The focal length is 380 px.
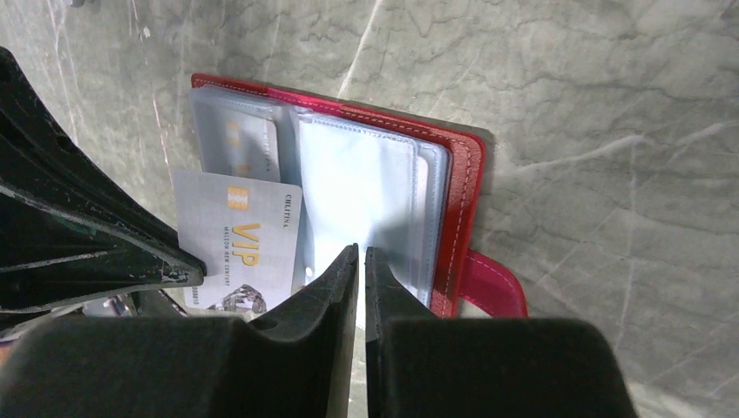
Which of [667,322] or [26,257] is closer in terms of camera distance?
[667,322]

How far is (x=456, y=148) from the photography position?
11.9cm

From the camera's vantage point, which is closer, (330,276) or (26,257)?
(330,276)

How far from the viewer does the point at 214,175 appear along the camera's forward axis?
162mm

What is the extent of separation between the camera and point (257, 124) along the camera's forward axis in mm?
160

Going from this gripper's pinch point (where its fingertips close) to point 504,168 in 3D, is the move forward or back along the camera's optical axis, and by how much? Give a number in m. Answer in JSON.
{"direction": "back", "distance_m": 0.034}

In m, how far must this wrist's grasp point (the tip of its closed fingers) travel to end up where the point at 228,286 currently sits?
0.085

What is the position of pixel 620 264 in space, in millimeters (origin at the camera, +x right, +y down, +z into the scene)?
(68, 16, 105)

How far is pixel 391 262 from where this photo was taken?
0.147 meters

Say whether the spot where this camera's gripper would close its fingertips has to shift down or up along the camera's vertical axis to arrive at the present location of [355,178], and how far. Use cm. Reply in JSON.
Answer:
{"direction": "up", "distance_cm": 3.0}

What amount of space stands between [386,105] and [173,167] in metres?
0.192

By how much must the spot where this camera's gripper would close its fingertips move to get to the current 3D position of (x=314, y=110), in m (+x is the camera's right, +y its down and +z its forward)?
(-0.019, -0.058, 0.002)

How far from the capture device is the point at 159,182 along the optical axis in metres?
0.287

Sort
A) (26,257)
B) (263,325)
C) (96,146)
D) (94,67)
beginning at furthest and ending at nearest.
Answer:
(96,146) → (94,67) → (26,257) → (263,325)

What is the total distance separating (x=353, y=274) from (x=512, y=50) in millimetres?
81

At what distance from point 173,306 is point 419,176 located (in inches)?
13.93

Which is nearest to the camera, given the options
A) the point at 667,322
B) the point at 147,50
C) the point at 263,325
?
the point at 263,325

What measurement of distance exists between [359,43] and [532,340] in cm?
12.2

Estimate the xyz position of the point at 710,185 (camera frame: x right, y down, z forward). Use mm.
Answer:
(77, -5, 87)

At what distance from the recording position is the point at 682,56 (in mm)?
81

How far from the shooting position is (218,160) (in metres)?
0.185

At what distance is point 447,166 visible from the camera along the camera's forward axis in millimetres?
120

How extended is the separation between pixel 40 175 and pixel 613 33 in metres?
0.198

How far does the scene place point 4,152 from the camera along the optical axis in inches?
5.46

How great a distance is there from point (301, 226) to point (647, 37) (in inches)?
5.52

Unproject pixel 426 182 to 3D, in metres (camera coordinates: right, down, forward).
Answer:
(0.017, -0.008, 0.125)

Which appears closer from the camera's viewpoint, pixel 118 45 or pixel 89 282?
pixel 89 282
